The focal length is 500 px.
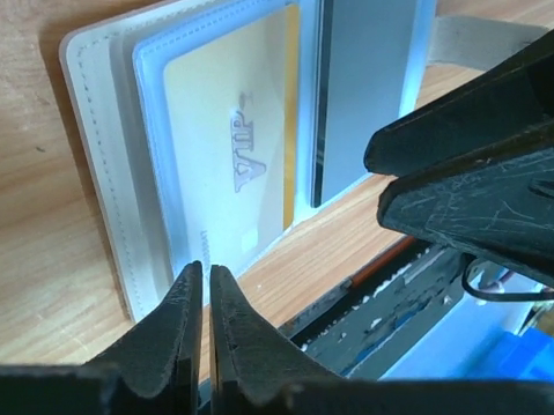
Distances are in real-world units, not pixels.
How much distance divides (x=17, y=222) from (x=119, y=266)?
0.035 metres

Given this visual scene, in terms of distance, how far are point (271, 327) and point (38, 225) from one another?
0.226 ft

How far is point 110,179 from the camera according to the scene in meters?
0.127

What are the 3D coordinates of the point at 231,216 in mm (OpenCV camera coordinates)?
(-15, 3, 165)

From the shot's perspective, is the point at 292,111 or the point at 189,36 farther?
the point at 292,111

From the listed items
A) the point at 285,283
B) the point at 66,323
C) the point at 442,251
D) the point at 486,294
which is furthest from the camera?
the point at 486,294

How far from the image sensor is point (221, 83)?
13.8 centimetres

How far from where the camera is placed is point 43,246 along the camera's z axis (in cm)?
12.7

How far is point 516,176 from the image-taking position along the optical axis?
125 millimetres

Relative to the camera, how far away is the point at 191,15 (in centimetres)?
12.2

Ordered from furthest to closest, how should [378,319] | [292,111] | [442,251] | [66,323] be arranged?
[442,251], [378,319], [292,111], [66,323]

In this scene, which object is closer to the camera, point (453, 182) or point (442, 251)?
point (453, 182)

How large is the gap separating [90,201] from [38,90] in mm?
35

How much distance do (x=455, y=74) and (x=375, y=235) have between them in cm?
9.2

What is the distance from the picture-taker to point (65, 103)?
0.376ft

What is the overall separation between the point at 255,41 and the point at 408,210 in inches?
2.45

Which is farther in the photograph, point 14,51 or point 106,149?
point 106,149

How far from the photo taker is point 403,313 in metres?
0.384

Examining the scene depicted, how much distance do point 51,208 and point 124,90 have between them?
3.7cm

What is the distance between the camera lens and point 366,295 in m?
0.321

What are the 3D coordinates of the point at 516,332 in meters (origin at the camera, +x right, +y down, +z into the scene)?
(0.401, 0.213, 0.901)

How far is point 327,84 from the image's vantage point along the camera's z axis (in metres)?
0.174

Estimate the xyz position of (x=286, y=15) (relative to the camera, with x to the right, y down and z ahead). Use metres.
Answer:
(0.002, -0.055, 0.146)
